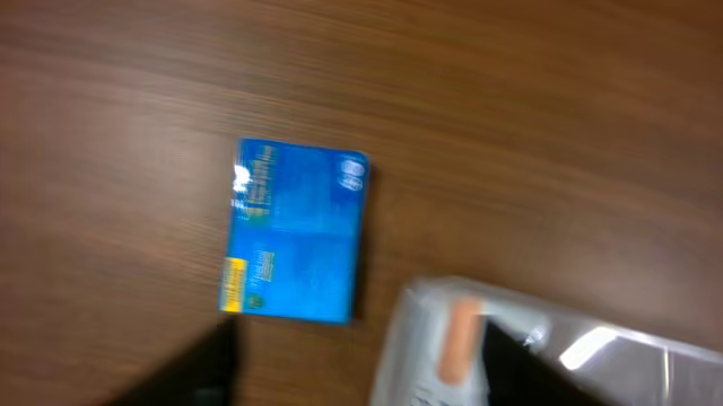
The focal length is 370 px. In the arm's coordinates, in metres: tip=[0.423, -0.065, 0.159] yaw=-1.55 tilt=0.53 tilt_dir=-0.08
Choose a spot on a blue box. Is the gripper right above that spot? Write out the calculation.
Blue box: at (299, 184)
Where the gripper would land: (348, 271)
Gap right in the picture ~ -0.032 m
Gap up in the picture ~ 0.056 m
Picture right, in the arm's axes = (cos(yaw), sin(yaw)) = (cos(-1.55), sin(-1.55)) = (0.021, -1.000)
Picture up, in the arm's axes = (-sin(yaw), cos(yaw)) = (1.000, 0.021)
Move = gap right * picture right + gap up * picture up = -0.032 * (0.021, -1.000) + 0.056 * (1.000, 0.021) = (0.055, 0.033) m
Goal = tip + move = (0.423, -0.065) + (0.055, 0.033) = (0.478, -0.032) m
Distance to move = sqrt(0.055**2 + 0.033**2) = 0.064 m
Lined up (within 0.02 m)? 0.064 >= 0.02, so no
